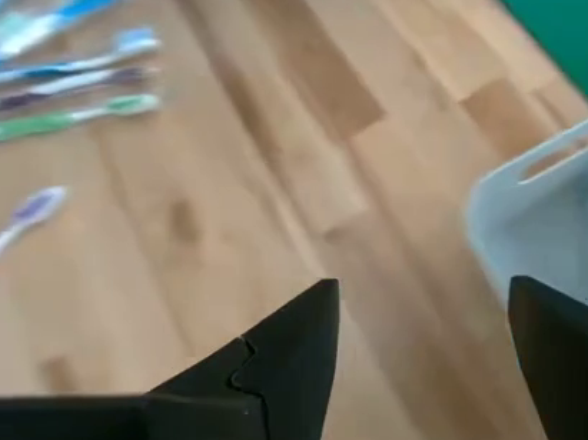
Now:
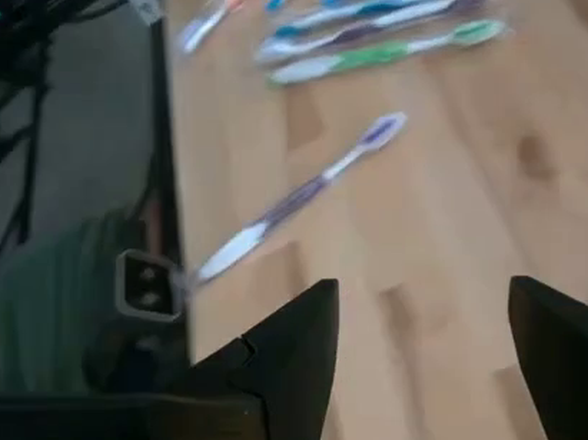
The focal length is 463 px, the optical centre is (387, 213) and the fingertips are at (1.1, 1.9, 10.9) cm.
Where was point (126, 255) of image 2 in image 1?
out of view
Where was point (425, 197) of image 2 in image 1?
[86, 267]
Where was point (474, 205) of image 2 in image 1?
[131, 270]
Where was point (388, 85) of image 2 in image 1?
[52, 155]
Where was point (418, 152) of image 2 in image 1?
[81, 222]
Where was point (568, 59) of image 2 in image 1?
[213, 130]
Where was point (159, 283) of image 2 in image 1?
out of view
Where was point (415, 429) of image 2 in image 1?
out of view
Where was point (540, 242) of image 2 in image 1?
[186, 298]
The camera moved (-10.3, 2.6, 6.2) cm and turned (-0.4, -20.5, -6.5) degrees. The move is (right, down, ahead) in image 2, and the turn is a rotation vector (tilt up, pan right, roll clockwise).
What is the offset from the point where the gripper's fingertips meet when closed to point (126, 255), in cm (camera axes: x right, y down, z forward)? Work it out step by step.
Match in image 1: out of view, so can't triangulate
Depth by eye ≈ 29.4 cm
Right of the camera ≈ -16.8 cm
Down from the camera ≈ 2.7 cm
From the fingertips = (right, down, depth) − fingertips = (-16.8, 2.7, 29.4) − (1.1, 1.9, 10.9) = (-17.9, 0.8, 18.5) cm
Is that point where the fingertips would close? no
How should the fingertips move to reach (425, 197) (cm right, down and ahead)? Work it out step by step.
Match in image 1: (86, 267)
Lens distortion: small
With the camera's turn undone = (86, 267) rotated by (0.4, 20.5, 6.5) degrees = (281, 235)
Disparity in x = 281 − 425 = -144 px
Pixels from centre = 281 − 387 = -106 px
Depth = (focal length × move right − pixels from centre × move ahead) ÷ disparity = (463 × (-10.3) − (-106) × 6.2) ÷ (-144) = (-4768.9 − (-657.2)) ÷ (-144) = -4111.7 ÷ (-144) = 28.6 cm
Right of the camera = (x − centre x) × depth ÷ focal length = (425 − 387) × 28.6 ÷ 463 = 2.3 cm
Down from the camera = (y − centre y) × depth ÷ focal length = (197 − 213) × 28.6 ÷ 463 = -1.0 cm
From the fingertips = (right, down, depth) − fingertips = (2.3, -1.0, 28.6) − (1.1, 1.9, 10.9) = (1.2, -2.9, 17.7) cm
Is that point where the fingertips would close? no
